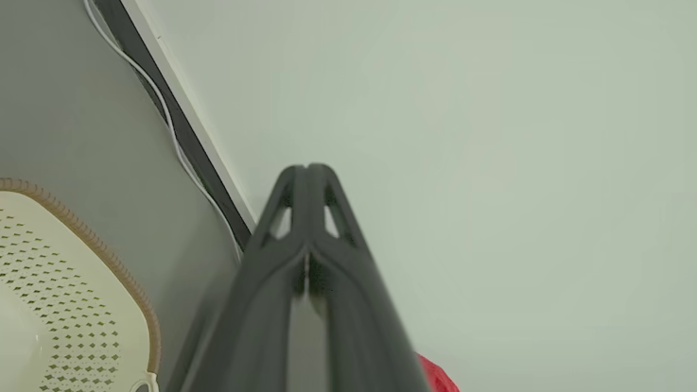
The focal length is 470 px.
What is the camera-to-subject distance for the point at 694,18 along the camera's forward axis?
54.8 centimetres

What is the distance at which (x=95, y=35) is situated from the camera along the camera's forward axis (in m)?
0.568

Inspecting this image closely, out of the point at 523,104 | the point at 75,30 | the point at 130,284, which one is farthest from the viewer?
the point at 523,104

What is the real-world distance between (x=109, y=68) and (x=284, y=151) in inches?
11.65

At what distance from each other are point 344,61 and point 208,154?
285 millimetres

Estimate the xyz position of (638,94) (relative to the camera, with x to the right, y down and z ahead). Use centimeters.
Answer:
(37.3, -13.2, 63.2)

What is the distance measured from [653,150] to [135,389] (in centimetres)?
70.2

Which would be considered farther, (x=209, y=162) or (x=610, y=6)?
(x=209, y=162)

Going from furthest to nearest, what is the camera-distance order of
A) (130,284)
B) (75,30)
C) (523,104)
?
(523,104), (75,30), (130,284)

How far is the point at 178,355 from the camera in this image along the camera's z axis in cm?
65.4

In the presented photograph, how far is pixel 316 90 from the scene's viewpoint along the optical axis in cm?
66.2

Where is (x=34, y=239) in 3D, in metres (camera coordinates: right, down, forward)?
(-0.261, 0.038, 0.360)

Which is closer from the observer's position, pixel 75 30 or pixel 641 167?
pixel 75 30

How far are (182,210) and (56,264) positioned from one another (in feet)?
1.090

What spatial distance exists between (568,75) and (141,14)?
1.848ft

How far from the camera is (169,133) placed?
0.707 meters

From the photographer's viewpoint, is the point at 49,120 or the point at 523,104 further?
the point at 523,104

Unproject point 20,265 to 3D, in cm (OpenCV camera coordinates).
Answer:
(-29.1, 6.4, 38.3)

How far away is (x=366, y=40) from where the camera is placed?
0.596 metres

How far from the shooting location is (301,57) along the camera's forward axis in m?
0.620

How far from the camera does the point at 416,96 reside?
0.662 metres

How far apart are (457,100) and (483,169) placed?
137 millimetres

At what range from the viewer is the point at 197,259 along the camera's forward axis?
735 mm
